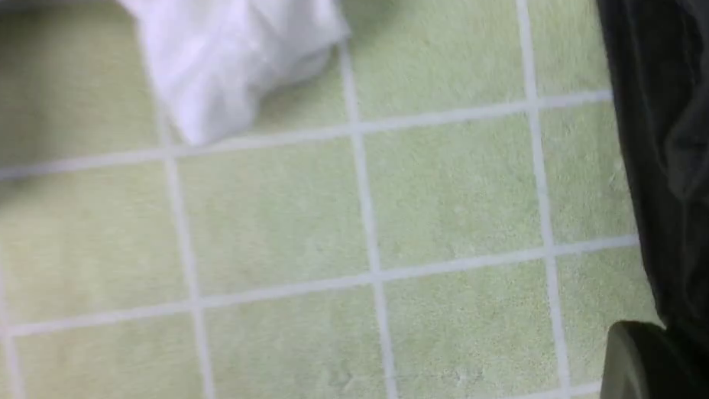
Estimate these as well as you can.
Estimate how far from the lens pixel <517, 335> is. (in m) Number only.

0.18

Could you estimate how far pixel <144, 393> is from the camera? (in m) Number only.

0.18

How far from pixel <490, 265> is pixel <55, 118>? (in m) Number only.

0.11

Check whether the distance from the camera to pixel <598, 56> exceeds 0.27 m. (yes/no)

No.

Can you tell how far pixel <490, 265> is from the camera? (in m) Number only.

0.18

